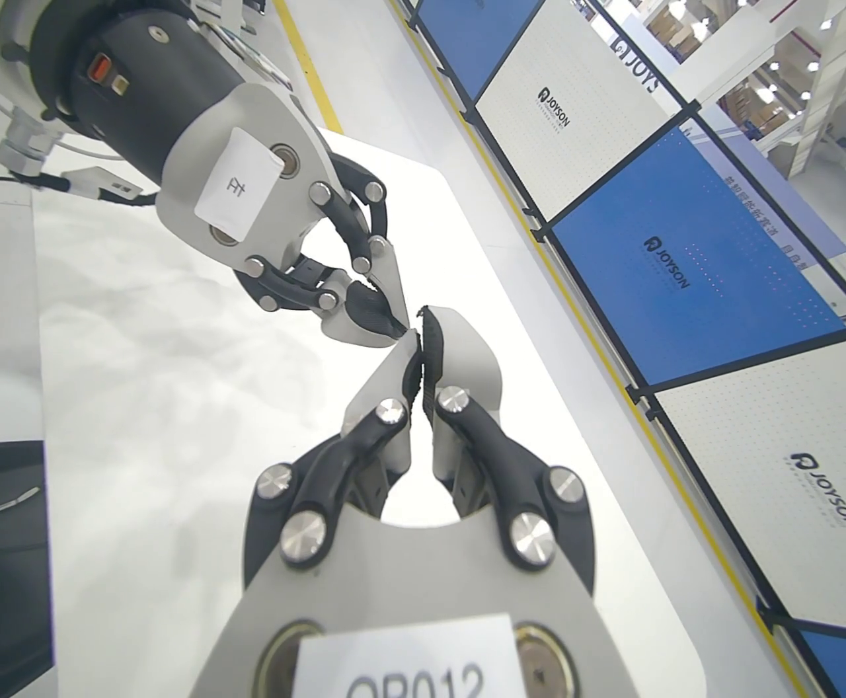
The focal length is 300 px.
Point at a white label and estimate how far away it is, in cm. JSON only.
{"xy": [239, 185], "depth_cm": 11.6}
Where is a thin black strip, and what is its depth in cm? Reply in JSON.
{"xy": [689, 110], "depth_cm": 162.5}
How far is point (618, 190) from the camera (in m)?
1.91
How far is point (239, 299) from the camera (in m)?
0.29
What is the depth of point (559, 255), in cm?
223.5
